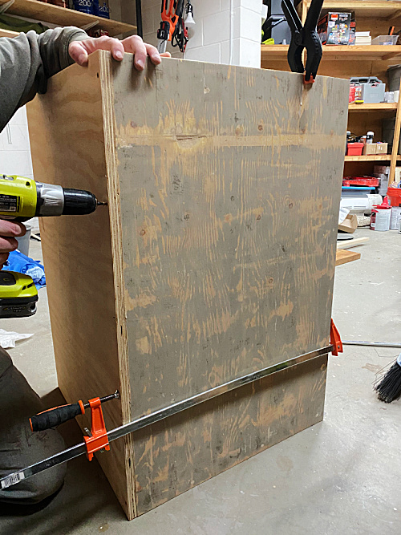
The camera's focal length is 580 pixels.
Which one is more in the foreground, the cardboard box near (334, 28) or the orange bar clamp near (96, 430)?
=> Comparing the cardboard box near (334, 28) and the orange bar clamp near (96, 430), the smaller distance from the camera belongs to the orange bar clamp.
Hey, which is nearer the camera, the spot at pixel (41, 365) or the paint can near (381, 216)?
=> Between the spot at pixel (41, 365) and the paint can near (381, 216), the one more in the foreground is the spot at pixel (41, 365).
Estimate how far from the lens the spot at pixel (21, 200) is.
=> The depth of the spot at pixel (21, 200) is 1.04 m.
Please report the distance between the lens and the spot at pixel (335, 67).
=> The estimated depth of the spot at pixel (335, 67) from the camera is 3.31 m.
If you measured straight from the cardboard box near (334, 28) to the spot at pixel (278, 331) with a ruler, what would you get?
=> A straight line from the cardboard box near (334, 28) to the spot at pixel (278, 331) would be 2.25 m long.
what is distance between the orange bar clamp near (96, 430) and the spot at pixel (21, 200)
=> Measured point to point, the orange bar clamp near (96, 430) and the spot at pixel (21, 200) are 0.45 m apart.
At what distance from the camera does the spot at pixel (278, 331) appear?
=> Measured from the camera, the spot at pixel (278, 331) is 1.25 m away.
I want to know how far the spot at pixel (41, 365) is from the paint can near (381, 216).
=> The spot at pixel (41, 365) and the paint can near (381, 216) are 1.98 m apart.
